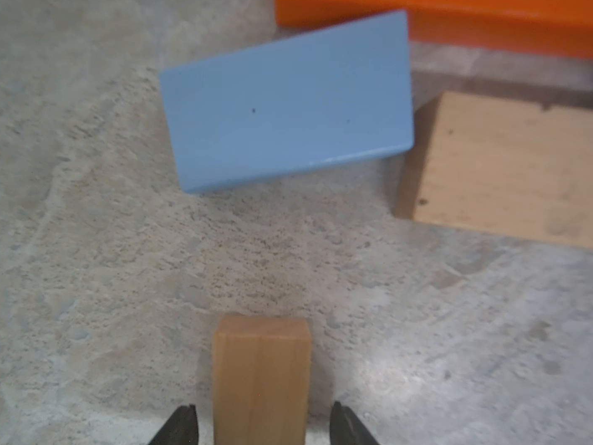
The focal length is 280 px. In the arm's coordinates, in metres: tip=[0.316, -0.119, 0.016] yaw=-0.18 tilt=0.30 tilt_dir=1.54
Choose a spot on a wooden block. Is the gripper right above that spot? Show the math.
Wooden block: pixel (519, 169)
Spot straight below the gripper: (264, 415)
Gap right in the image ~ 0.063 m
Gap up in the image ~ 0.074 m
Image right, in the arm's axes = (cos(yaw), sin(yaw)) = (cos(-0.18), sin(-0.18)) = (0.984, -0.179)
Image up, in the arm's axes = (-sin(yaw), cos(yaw)) = (0.179, 0.984)
Move = gap right * image right + gap up * image up = 0.063 * (0.984, -0.179) + 0.074 * (0.179, 0.984) = (0.075, 0.062) m
Target = tip + move = (0.316, -0.119) + (0.075, 0.062) = (0.391, -0.057) m
Distance to move = sqrt(0.075**2 + 0.062**2) = 0.097 m
Lined up (within 0.02 m)? 0.097 >= 0.02, so no
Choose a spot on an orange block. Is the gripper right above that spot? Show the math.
Orange block: pixel (589, 26)
Spot straight below the gripper: (264, 415)
Gap right in the image ~ 0.072 m
Gap up in the image ~ 0.103 m
Image right, in the arm's axes = (cos(yaw), sin(yaw)) = (cos(-0.18), sin(-0.18)) = (0.984, -0.179)
Image up, in the arm's axes = (-sin(yaw), cos(yaw)) = (0.179, 0.984)
Move = gap right * image right + gap up * image up = 0.072 * (0.984, -0.179) + 0.103 * (0.179, 0.984) = (0.089, 0.088) m
Target = tip + move = (0.316, -0.119) + (0.089, 0.088) = (0.405, -0.031) m
Distance to move = sqrt(0.089**2 + 0.088**2) = 0.125 m
Lined up (within 0.02 m)? 0.125 >= 0.02, so no
